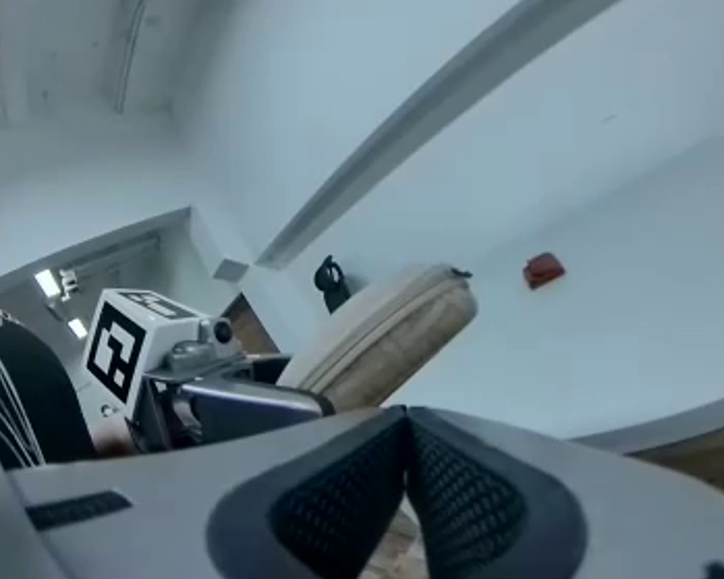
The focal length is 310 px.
What's the range from the camera to the pouch near x=388, y=322, in cm? -> about 17.7cm
How far from the point at x=283, y=233 is the pouch near x=388, y=322, in cm? -> about 183.6cm
Pick the nearer of the point at x=283, y=233 and the point at x=548, y=52. -> the point at x=548, y=52
In this image, is the point at x=509, y=100 over 180cm away from the camera? -> no
The point at x=148, y=71 — depth, in cm? -> about 176.2cm
